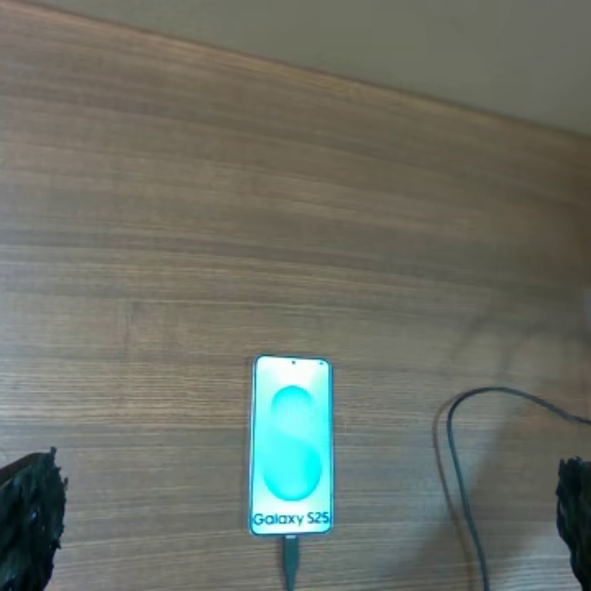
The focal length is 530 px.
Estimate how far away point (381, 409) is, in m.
0.496
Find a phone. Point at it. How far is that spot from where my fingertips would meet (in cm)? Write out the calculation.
Where the fingertips would meet: pixel (315, 485), depth ≈ 9.5 cm
Phone: pixel (293, 399), depth ≈ 46.2 cm
Ahead = object depth - fingertip depth = 46.2 - 9.5 = 36.7 cm
Right of the fingertips ≈ -2.3 cm
Down from the fingertips ≈ 5.6 cm
Distance = √(ahead² + right² + down²) = √(36.7² + (-2.3)² + 5.6²) = 37.2 cm
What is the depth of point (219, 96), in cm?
54.1
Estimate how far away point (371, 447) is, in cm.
48.1
